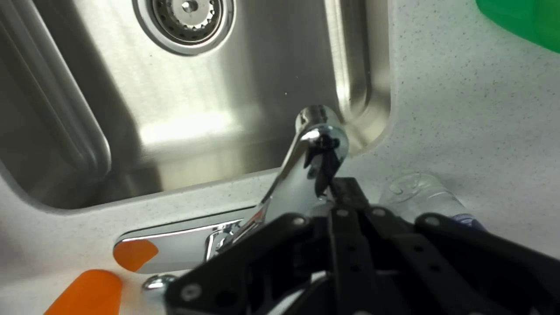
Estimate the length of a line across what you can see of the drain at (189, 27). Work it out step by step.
True size ≈ 10.9 cm
Edge pixels: (142, 27), (231, 27)
Apparent size = 231 - 142 = 89 px
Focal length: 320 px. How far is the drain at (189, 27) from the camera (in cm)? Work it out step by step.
Distance from the camera = focal length · true size / apparent size = 320 · 10.9 / 89 = 39.2 cm
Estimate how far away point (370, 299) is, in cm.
7.5
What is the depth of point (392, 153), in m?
0.33
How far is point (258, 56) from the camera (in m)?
0.42
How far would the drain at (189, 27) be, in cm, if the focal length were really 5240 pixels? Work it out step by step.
Distance from the camera = focal length · true size / apparent size = 5240 · 10.9 / 89 = 641.8 cm
